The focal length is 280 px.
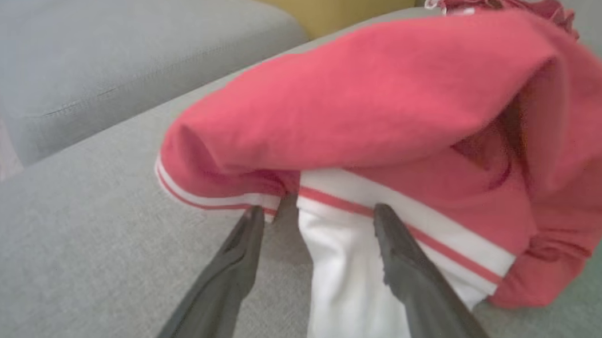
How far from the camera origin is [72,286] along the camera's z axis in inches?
5.62

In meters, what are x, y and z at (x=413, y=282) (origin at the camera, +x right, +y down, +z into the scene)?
(0.030, 0.030, 0.071)

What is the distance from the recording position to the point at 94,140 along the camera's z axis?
258 millimetres

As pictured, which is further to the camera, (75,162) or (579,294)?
(75,162)

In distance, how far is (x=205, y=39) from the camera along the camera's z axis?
0.512 metres

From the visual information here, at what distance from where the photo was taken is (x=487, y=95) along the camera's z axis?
71mm

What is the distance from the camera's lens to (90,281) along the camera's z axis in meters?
0.144

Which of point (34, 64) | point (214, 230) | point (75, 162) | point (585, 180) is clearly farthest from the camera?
point (34, 64)

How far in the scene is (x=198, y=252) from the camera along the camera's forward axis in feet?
0.492

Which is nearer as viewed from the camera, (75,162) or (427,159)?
(427,159)

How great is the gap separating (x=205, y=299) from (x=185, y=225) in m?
0.107

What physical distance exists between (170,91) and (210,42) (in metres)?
0.117

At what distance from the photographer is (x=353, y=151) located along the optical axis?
8.4cm

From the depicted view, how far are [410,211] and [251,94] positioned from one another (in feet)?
0.226

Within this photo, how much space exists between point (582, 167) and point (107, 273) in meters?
0.212

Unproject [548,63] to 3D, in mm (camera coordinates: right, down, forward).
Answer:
(67, -29, 72)

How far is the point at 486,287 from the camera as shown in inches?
3.83

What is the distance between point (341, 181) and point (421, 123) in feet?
0.114

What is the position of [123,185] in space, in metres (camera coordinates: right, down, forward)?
(-0.122, 0.011, 0.196)

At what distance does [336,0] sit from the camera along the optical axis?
23.80 inches

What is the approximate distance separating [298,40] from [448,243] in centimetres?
61.8

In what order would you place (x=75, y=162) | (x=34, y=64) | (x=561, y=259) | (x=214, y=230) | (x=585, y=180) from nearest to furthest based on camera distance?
(x=585, y=180) < (x=561, y=259) < (x=214, y=230) < (x=75, y=162) < (x=34, y=64)

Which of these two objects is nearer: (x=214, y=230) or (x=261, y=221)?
(x=261, y=221)
